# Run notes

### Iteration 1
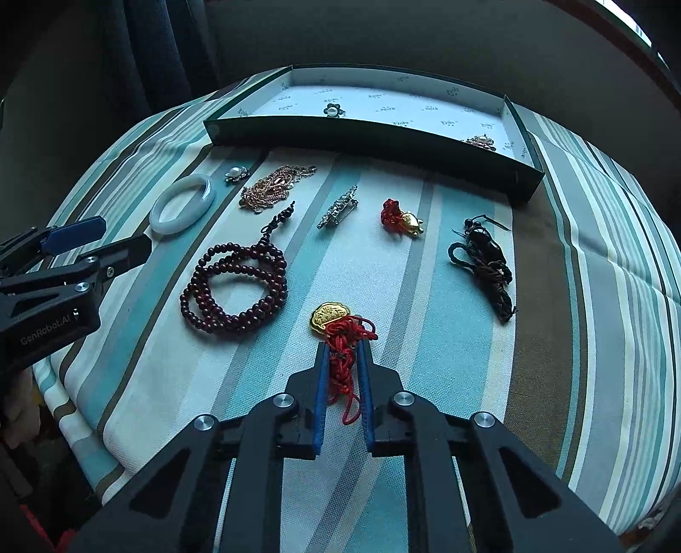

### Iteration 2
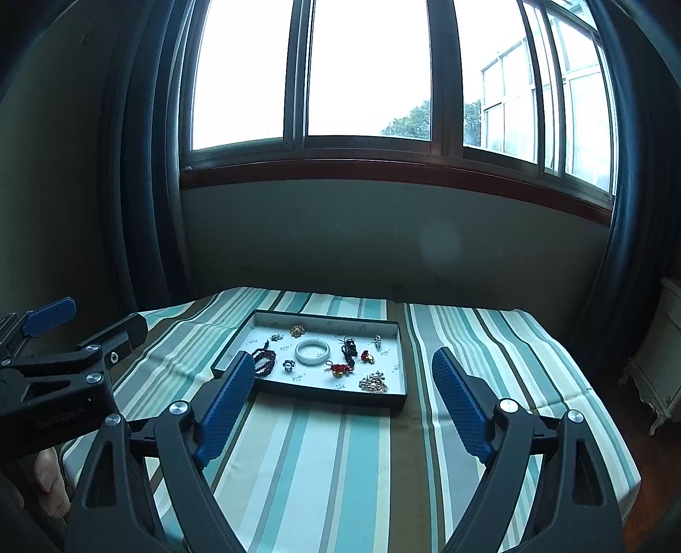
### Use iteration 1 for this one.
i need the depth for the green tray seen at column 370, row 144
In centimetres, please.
Its depth is about 19.3 centimetres.

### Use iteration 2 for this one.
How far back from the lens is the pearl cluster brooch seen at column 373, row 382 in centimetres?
Roughly 41.6 centimetres.

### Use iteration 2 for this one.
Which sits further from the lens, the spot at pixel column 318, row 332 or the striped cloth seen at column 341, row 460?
It would be the spot at pixel column 318, row 332.

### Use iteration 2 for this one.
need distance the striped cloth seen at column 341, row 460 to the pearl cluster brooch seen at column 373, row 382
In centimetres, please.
The distance is about 15.2 centimetres.

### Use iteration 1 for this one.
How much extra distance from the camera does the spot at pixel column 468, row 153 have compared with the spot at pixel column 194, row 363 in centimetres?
The gap is 3.8 centimetres.

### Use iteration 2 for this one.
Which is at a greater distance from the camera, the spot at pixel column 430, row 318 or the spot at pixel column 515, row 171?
the spot at pixel column 515, row 171

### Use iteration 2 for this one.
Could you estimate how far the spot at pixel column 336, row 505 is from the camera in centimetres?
Looks like 22.9 centimetres.

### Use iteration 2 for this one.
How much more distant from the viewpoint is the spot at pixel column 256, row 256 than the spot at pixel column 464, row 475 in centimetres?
72.7 centimetres.

